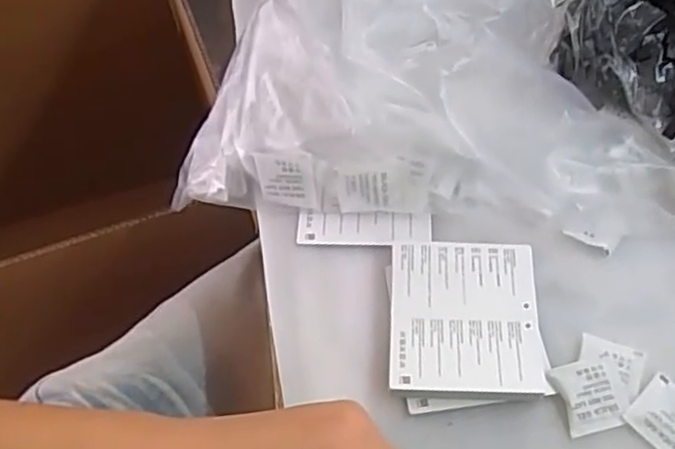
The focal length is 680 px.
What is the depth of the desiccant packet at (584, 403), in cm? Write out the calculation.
Opposite edges: (580, 360), (604, 431)
Physical size ≈ 4.4 cm
Size in pixels = √((604 - 580)² + (431 - 360)²) = 75 px
Distance = focal length · physical size / size in pixels = 680 · 4.4 / 75 = 39.9 cm
